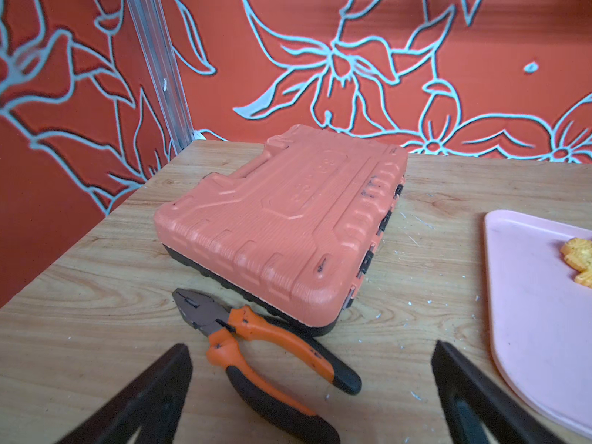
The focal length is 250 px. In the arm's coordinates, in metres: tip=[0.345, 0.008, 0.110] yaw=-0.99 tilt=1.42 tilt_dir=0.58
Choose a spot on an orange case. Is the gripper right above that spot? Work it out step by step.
Orange case: pixel (278, 228)
Where the gripper would land: (307, 433)
Offset right in the image: about -0.025 m
Offset up in the image: about 0.120 m
Image right, in the arm's axes = (cos(yaw), sin(yaw)) = (cos(-0.99), sin(-0.99)) = (0.549, -0.836)
Image up, in the arm's axes = (-sin(yaw), cos(yaw)) = (0.836, 0.549)
Move = offset right * image right + offset up * image up = -0.025 * (0.549, -0.836) + 0.120 * (0.836, 0.549) = (0.087, 0.087) m
New position = tip + move = (0.345, 0.008) + (0.087, 0.087) = (0.432, 0.095) m
Length of the move = sqrt(0.087^2 + 0.087^2) = 0.123 m
Lined up (within 0.02 m)? 0.123 >= 0.02, so no
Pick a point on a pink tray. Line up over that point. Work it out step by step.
Pink tray: pixel (584, 373)
Where the gripper would land: (307, 433)
Offset right in the image: about 0.199 m
Offset up in the image: about 0.034 m
Image right, in the arm's axes = (cos(yaw), sin(yaw)) = (cos(-0.99), sin(-0.99)) = (0.549, -0.836)
Image up, in the arm's axes = (-sin(yaw), cos(yaw)) = (0.836, 0.549)
Move = offset right * image right + offset up * image up = 0.199 * (0.549, -0.836) + 0.034 * (0.836, 0.549) = (0.138, -0.148) m
New position = tip + move = (0.345, 0.008) + (0.138, -0.148) = (0.483, -0.140) m
Length of the move = sqrt(0.138^2 + (-0.148)^2) = 0.202 m
Lined up before the move (within 0.02 m)? 0.202 >= 0.02, so no
